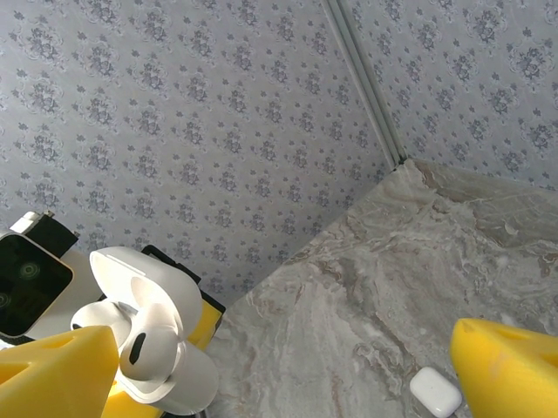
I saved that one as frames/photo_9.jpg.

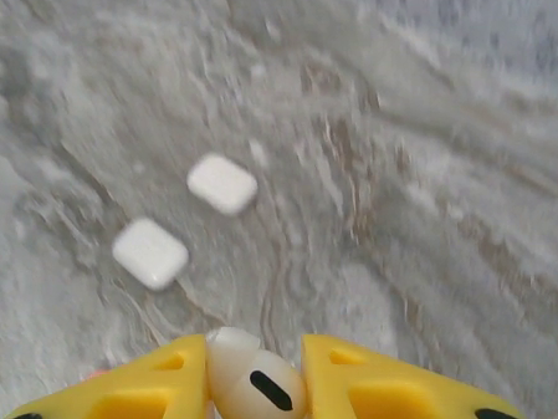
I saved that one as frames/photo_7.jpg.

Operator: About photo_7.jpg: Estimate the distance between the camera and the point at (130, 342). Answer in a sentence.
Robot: It's roughly 37.1 cm from the lens.
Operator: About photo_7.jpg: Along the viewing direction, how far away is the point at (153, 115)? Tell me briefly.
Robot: Estimated at 48.2 cm.
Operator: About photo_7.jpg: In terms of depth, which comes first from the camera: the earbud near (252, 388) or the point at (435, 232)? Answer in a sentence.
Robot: The earbud near (252, 388) is closer to the camera.
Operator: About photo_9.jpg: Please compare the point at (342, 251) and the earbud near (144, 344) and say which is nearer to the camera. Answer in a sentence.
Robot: The earbud near (144, 344) sits closer.
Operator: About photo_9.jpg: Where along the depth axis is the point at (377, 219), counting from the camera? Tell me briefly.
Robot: Roughly 76.0 cm from the viewpoint.
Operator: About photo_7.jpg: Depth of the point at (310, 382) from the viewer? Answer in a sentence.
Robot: It's 8.0 cm away.
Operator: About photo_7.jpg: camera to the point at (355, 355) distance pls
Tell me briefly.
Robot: Looks like 8.3 cm.
